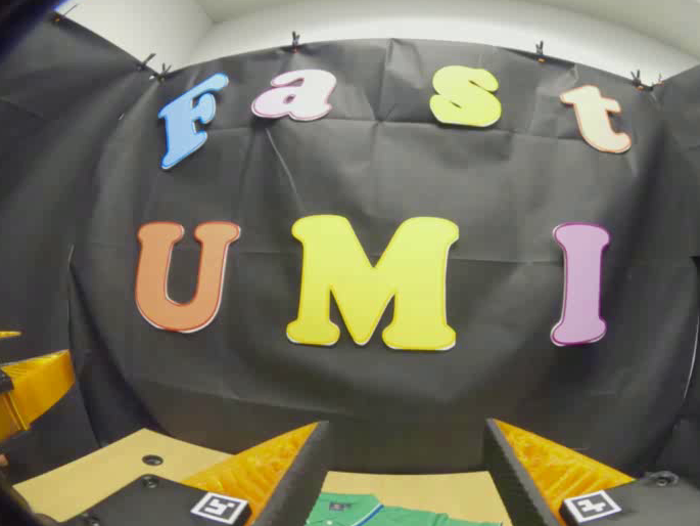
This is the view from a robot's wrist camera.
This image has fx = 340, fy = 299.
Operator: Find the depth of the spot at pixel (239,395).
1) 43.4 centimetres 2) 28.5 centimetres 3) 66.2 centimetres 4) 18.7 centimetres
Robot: 3
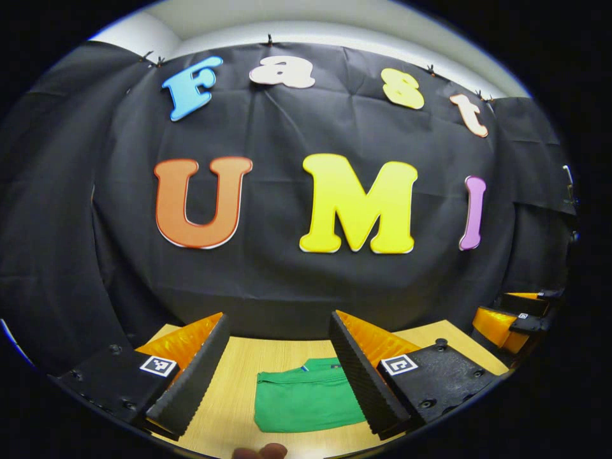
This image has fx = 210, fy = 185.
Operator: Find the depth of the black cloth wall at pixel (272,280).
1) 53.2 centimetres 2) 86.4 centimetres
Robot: 1
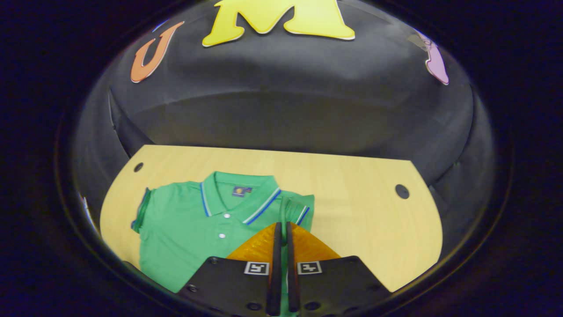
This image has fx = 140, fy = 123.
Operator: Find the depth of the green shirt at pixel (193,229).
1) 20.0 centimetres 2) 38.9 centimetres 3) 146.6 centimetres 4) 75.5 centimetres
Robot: 1
